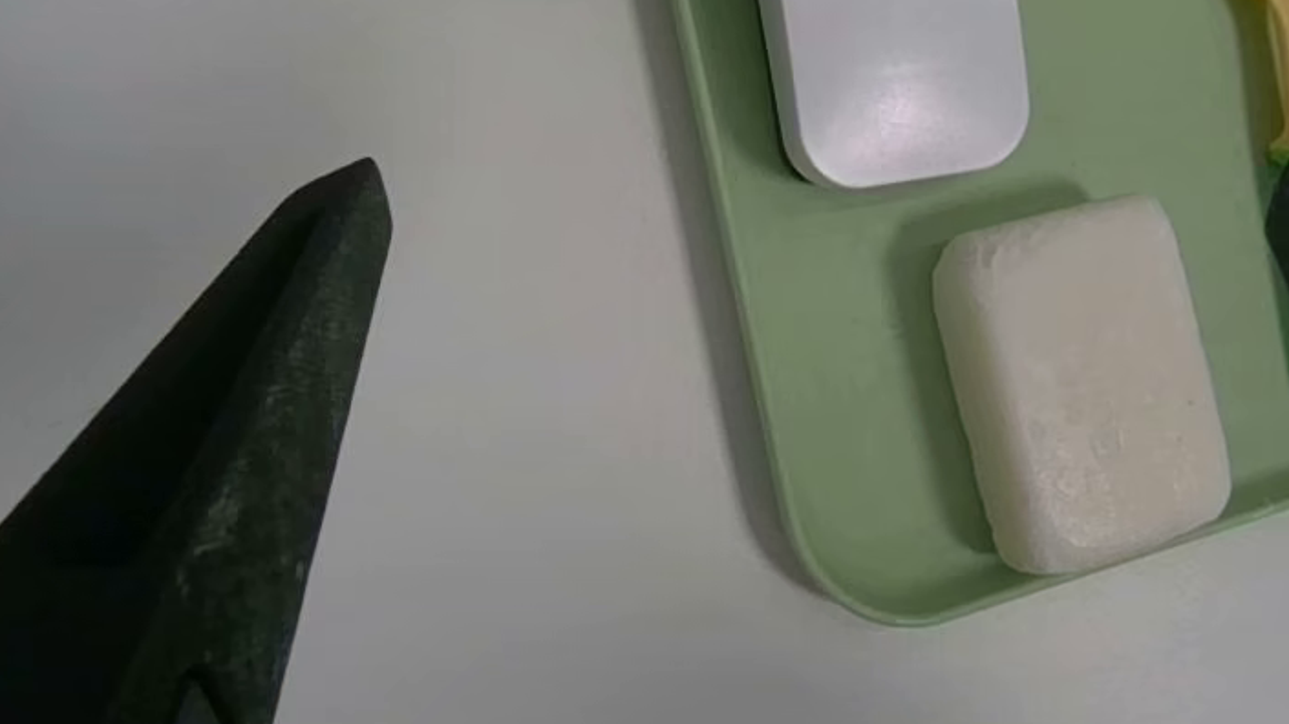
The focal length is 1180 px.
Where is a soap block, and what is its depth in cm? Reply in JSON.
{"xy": [1079, 373], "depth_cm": 28.5}
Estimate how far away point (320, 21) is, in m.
0.276
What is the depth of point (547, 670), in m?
0.277
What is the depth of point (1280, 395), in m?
0.332
